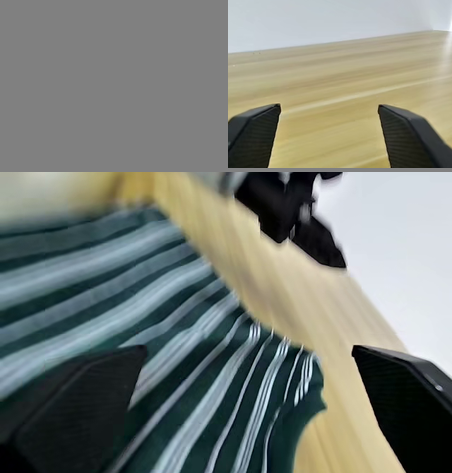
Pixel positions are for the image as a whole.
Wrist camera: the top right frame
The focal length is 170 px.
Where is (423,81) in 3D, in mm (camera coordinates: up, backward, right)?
(5, -317, 152)

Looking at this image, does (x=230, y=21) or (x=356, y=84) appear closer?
(x=356, y=84)

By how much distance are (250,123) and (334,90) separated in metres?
0.22

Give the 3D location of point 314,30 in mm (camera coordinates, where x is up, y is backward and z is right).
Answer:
(187, -577, -90)

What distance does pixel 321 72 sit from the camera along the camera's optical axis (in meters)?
0.36

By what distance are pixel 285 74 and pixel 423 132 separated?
32.6 centimetres

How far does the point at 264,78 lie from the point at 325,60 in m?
0.17

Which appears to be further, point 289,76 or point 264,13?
point 264,13

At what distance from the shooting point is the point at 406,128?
7.0cm

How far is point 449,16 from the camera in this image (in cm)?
78.1

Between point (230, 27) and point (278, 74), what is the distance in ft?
0.89

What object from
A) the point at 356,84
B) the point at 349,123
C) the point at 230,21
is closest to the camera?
the point at 349,123

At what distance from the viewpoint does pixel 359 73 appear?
35.1 centimetres

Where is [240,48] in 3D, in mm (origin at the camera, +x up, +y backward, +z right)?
(113, -508, -315)

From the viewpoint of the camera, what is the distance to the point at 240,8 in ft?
1.53

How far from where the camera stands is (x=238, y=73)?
360 mm

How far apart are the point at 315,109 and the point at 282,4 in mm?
417

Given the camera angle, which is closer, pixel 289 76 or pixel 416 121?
pixel 416 121

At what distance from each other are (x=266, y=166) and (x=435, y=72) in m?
0.36

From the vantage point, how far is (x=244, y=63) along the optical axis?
0.43m

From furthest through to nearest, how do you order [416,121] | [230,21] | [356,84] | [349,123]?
1. [230,21]
2. [356,84]
3. [349,123]
4. [416,121]

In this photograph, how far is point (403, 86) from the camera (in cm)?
29.9

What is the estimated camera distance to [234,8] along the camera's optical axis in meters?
0.46
